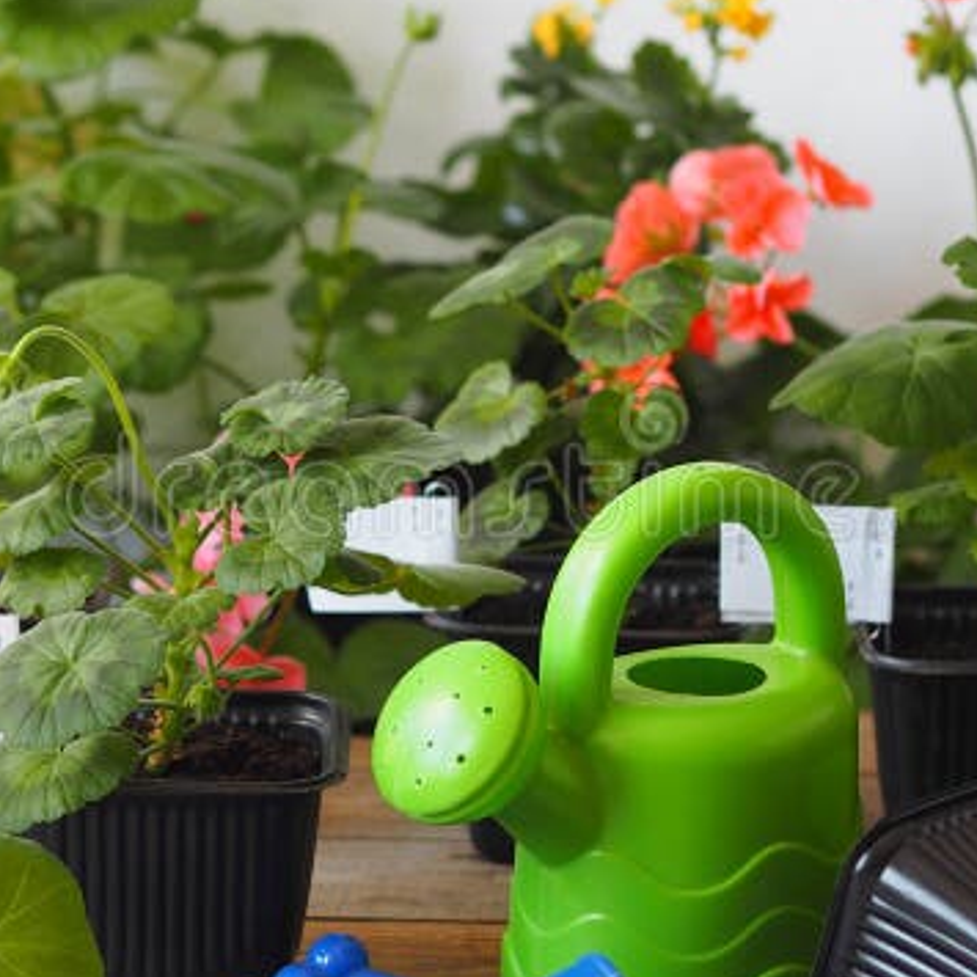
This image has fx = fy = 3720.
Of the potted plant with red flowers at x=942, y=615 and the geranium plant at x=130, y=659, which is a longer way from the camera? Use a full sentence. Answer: Between the geranium plant at x=130, y=659 and the potted plant with red flowers at x=942, y=615, the one that lies farther from the camera is the potted plant with red flowers.
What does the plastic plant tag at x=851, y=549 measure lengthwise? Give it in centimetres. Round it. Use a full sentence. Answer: At full length, the plastic plant tag at x=851, y=549 measures close to 6 centimetres.
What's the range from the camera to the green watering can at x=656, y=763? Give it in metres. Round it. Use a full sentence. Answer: The green watering can at x=656, y=763 sits 1.09 metres from the camera.
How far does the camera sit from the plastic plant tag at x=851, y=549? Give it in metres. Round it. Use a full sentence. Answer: The plastic plant tag at x=851, y=549 lies at roughly 1.26 metres from the camera.
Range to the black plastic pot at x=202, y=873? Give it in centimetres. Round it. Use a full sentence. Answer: From the viewpoint of this photo, the black plastic pot at x=202, y=873 is 112 centimetres away.
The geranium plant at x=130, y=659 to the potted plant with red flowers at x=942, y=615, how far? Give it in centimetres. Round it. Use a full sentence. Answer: The vector from the geranium plant at x=130, y=659 to the potted plant with red flowers at x=942, y=615 has a length of 36 centimetres.
